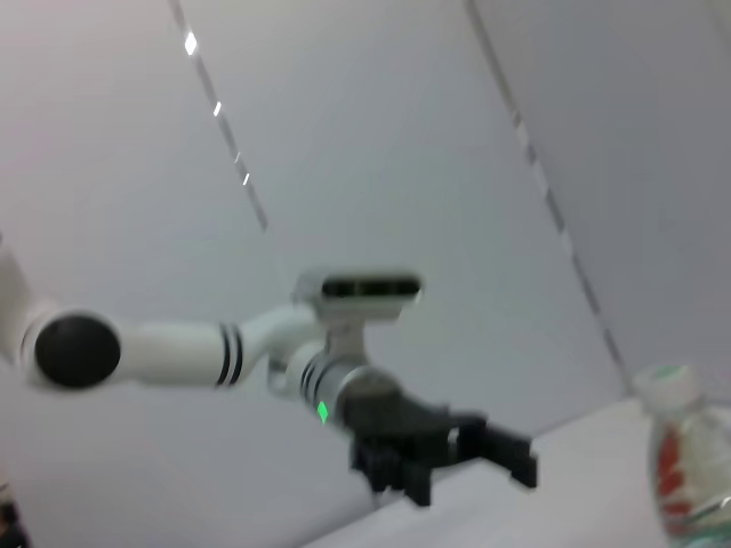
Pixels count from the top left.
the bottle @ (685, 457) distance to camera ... 36.4 centimeters
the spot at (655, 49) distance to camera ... 70.5 centimeters
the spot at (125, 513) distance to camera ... 86.4 centimeters
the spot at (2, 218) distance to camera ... 87.3 centimeters
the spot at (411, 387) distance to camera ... 95.9 centimeters
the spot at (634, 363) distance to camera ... 95.7 centimeters
